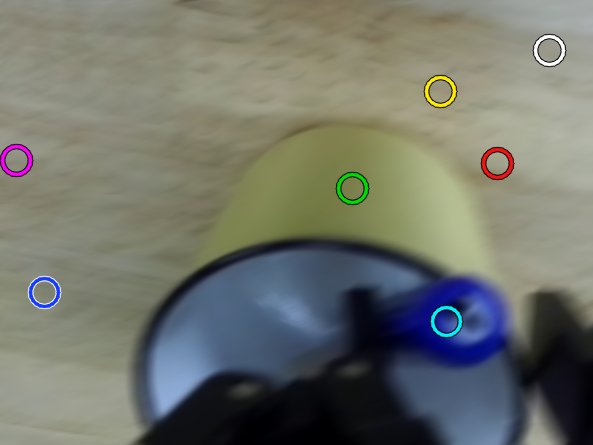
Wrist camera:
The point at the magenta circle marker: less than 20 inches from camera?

yep

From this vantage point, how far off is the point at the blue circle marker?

roughly 11 inches

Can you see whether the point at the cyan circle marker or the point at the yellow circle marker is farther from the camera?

the point at the yellow circle marker

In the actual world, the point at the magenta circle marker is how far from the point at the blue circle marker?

roughly 2 inches

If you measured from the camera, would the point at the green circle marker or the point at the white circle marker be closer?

the point at the green circle marker

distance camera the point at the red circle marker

roughly 9 inches

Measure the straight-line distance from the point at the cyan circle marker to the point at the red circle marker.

roughly 4 inches

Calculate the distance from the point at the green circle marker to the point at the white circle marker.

roughly 3 inches

